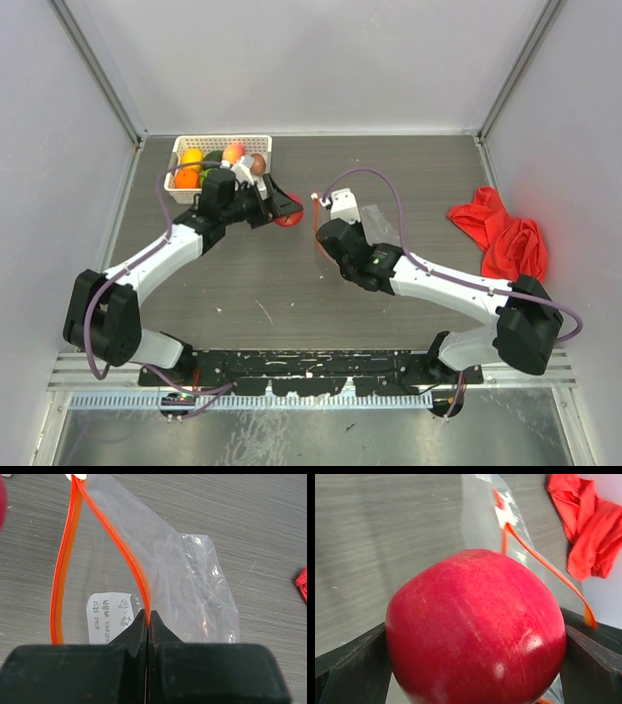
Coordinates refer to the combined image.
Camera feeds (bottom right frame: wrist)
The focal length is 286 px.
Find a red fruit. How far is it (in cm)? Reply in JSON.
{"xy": [474, 635], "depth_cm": 9.8}
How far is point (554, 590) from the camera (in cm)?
60.5
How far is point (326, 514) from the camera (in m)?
0.256
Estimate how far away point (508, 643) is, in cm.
9.9
